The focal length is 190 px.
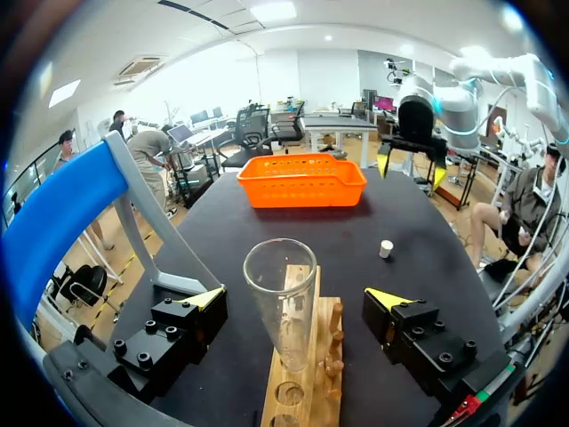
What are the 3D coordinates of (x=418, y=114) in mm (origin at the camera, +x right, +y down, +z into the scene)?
(216, -186, 233)

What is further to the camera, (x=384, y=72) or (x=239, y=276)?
(x=384, y=72)

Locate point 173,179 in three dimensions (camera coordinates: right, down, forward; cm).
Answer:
(-177.4, -64.0, 235.3)

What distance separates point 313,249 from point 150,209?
0.880 feet

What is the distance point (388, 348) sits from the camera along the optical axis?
0.203ft

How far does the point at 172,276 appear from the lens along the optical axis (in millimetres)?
283

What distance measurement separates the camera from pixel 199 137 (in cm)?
176.2

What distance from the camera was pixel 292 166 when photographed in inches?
20.42

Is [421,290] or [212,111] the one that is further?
[212,111]

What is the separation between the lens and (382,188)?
50.1 cm

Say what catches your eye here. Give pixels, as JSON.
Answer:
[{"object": "test tube", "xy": [287, 293]}]

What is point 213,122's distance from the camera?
14.179 ft

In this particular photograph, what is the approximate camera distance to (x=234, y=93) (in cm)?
407.2

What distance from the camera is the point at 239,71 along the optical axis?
3.67 meters

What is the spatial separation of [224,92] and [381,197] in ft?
17.79

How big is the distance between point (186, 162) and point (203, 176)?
1.459ft

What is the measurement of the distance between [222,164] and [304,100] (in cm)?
364.0

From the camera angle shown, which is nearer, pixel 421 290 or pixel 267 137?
pixel 421 290
